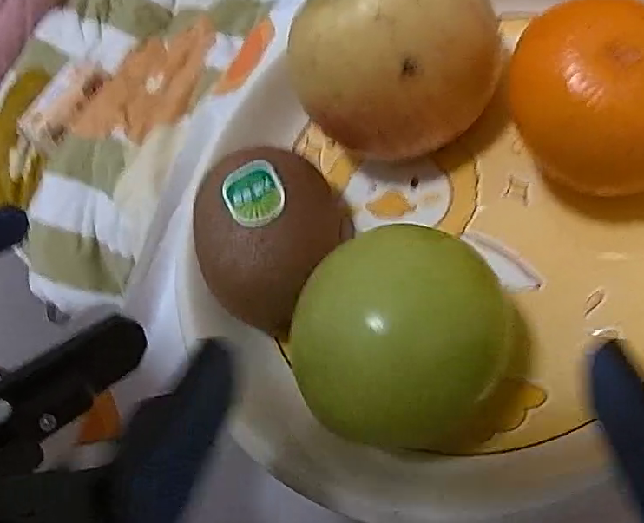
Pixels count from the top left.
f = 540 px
The camera depth at the point at (251, 408) is fifteen centimetres.
Measured from the camera, the point at (167, 249) is twenty-four centimetres away.
Between the point at (77, 52) and the point at (347, 114), the object deeper in the scene is the point at (77, 52).
Looking at the point at (631, 479) and the point at (432, 499), what sits nearer the lens is the point at (631, 479).
